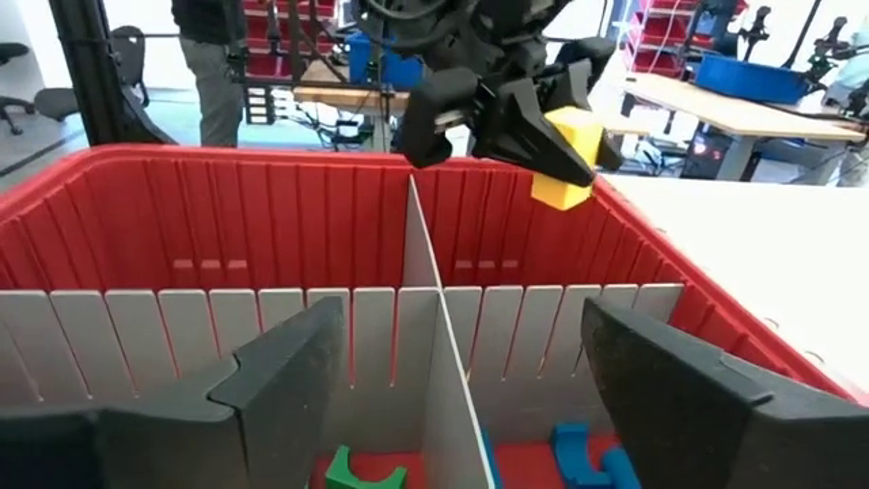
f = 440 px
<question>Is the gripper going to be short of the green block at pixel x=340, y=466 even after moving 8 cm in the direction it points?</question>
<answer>Yes</answer>
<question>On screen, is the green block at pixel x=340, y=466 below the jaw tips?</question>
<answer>Yes</answer>
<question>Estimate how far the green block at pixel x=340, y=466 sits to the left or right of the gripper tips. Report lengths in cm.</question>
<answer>8.5 cm to the left</answer>
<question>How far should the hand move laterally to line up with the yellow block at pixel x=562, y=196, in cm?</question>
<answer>7.8 cm to the right</answer>
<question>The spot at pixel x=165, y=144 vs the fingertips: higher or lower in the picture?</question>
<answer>Higher</answer>
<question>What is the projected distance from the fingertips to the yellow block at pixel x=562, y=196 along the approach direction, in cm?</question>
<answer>About 19.5 cm</answer>
